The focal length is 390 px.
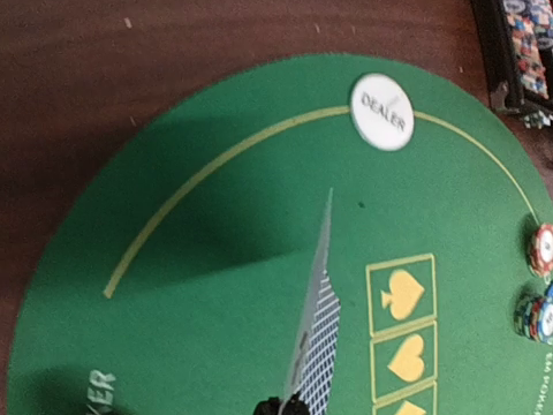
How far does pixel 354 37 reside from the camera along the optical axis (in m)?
0.23

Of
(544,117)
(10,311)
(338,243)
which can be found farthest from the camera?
(544,117)

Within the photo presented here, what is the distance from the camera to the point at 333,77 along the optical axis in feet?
0.72

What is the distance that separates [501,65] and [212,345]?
0.965ft

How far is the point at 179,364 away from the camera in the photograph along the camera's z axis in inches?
6.91

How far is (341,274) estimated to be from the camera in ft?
0.69

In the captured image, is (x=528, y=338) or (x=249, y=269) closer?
(x=249, y=269)

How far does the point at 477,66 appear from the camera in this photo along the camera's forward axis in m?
0.28

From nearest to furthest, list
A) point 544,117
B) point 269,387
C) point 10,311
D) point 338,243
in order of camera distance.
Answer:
point 10,311, point 269,387, point 338,243, point 544,117

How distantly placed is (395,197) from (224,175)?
0.11m

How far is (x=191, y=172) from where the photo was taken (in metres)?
0.18

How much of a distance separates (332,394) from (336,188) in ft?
0.39

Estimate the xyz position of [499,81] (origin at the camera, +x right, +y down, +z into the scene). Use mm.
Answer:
(180, -103, 268)

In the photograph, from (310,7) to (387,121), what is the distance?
0.09m

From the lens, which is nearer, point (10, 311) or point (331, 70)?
point (10, 311)

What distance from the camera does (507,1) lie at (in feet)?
0.87

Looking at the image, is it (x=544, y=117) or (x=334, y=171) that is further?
(x=544, y=117)

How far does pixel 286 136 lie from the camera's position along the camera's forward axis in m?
0.20

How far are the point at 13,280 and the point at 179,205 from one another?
0.294ft

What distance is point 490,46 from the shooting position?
0.27 meters

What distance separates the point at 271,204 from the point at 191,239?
0.146 ft

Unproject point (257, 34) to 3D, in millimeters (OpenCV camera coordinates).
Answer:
(-11, -99, 206)

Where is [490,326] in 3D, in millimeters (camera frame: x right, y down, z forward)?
(167, 92, 261)
